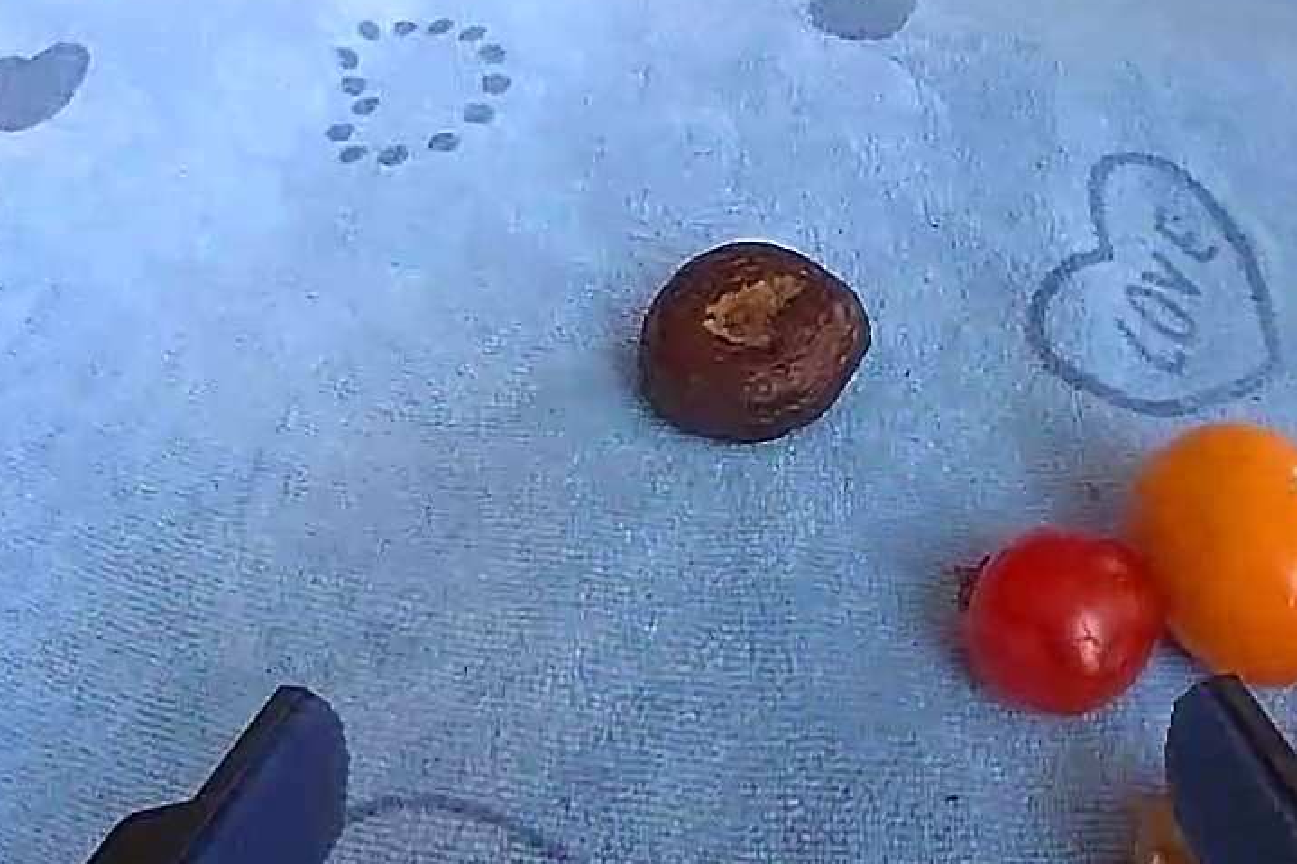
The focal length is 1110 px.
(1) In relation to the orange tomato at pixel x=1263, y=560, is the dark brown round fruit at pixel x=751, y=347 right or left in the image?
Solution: Left.
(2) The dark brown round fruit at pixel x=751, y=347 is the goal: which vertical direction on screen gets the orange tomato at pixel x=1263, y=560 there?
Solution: Up.
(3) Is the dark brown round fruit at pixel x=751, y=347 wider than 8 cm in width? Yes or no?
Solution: No.
